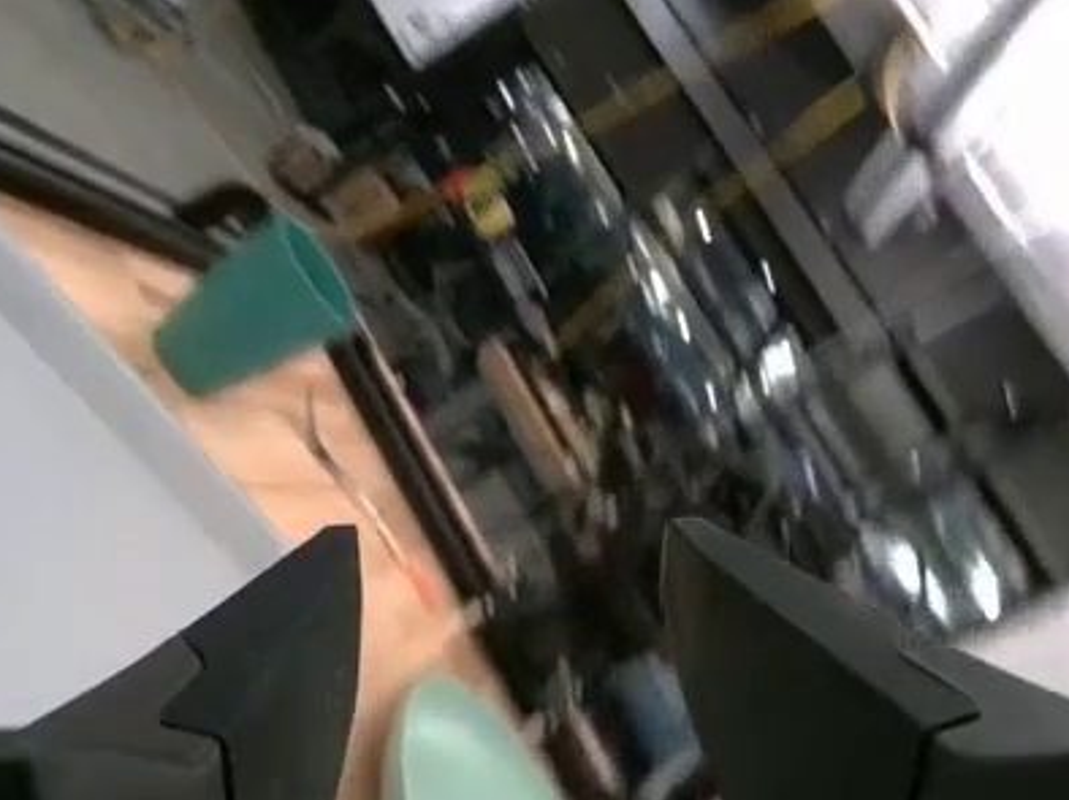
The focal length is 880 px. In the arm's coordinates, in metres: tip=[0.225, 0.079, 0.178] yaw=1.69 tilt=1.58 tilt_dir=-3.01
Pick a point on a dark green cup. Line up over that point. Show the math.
Dark green cup: pixel (267, 307)
Going straight down, the gripper lands: left of the picture
Offset right in the picture ≈ -0.006 m, after correcting for the viewing angle (in raw pixels, the point is right of the landing spot)
Offset up in the picture ≈ 0.378 m
Picture right, in the arm's axes = (cos(yaw), sin(yaw)) = (cos(1.69), sin(1.69)) = (-0.119, 0.993)
Picture up, in the arm's axes = (-sin(yaw), cos(yaw)) = (-0.993, -0.119)
Move = offset right × picture right + offset up × picture up = -0.006 × (-0.119, 0.993) + 0.378 × (-0.993, -0.119) = (-0.375, -0.051) m
New position = tip + move = (0.225, 0.079) + (-0.375, -0.051) = (-0.150, 0.028) m
Distance to move = √((-0.375)² + (-0.051)²) = 0.378 m
Lined up to begin with (within 0.02 m)? 0.378 ≥ 0.02, so no
